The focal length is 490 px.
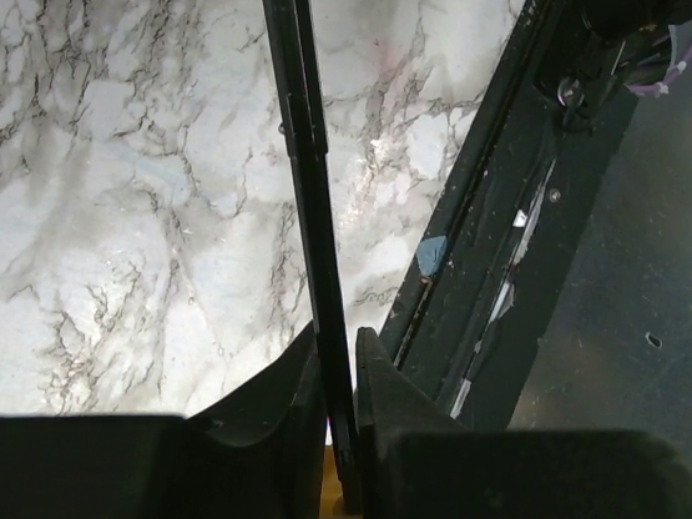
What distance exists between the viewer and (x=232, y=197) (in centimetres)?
37.5

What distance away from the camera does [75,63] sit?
0.344 metres

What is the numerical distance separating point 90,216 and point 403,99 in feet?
0.852

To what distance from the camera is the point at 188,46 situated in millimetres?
365

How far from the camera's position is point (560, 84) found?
45.4 centimetres

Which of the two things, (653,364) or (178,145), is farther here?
(653,364)

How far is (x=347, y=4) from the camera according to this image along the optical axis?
40.0cm

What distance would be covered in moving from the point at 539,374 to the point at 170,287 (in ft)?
1.116

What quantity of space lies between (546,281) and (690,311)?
0.635 ft

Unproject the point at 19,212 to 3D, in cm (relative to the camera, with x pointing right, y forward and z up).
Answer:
(-22.0, 33.4, 3.1)

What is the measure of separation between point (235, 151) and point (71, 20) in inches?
5.35

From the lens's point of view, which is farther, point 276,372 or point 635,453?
point 276,372

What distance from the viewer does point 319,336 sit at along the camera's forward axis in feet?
0.380

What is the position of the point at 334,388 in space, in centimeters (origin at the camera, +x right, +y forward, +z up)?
(-0.2, 10.5, -2.8)

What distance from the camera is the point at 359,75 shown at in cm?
40.3

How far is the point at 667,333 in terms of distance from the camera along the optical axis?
1.651ft

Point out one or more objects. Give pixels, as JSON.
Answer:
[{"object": "thin black shaft", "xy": [308, 197]}]
